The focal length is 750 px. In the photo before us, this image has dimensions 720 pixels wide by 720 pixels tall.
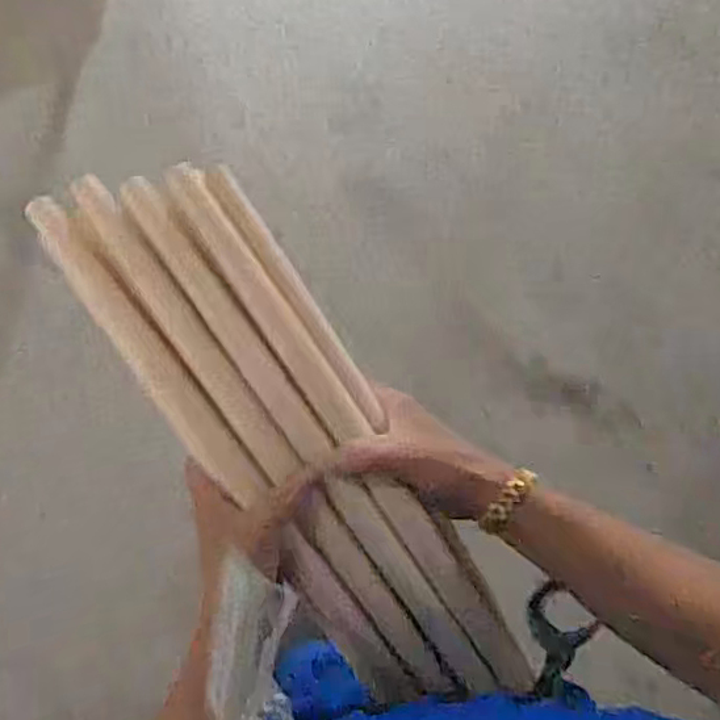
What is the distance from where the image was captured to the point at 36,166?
1700mm

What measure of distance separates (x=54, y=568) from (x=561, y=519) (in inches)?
54.49

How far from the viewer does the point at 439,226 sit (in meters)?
1.734

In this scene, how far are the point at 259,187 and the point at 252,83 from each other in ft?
0.830

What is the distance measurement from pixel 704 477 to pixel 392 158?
964 mm

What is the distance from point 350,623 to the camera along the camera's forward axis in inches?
20.34

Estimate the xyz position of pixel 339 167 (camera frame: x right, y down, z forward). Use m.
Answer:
(-0.049, -0.459, 1.790)

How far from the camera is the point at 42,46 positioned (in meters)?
1.839

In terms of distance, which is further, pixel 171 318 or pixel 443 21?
pixel 443 21

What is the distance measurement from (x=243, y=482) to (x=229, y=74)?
156.1 cm

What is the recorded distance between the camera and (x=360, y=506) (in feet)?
1.666

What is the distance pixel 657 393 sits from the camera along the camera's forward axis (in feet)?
4.912

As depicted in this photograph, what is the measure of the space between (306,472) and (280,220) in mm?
1418

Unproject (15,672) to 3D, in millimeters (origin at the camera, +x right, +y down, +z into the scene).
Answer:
(-695, 629, 1514)

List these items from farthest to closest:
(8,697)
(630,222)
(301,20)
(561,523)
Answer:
(301,20) → (630,222) → (8,697) → (561,523)

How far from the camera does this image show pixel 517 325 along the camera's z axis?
5.341ft

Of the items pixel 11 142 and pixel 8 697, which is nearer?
pixel 8 697

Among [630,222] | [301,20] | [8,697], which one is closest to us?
[8,697]

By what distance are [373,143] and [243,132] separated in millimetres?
314

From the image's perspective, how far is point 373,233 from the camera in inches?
71.27

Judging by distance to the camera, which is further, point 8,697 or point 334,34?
point 334,34

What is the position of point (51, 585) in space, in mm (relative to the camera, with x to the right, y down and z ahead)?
(-647, 473, 1578)

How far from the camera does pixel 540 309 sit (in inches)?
61.99
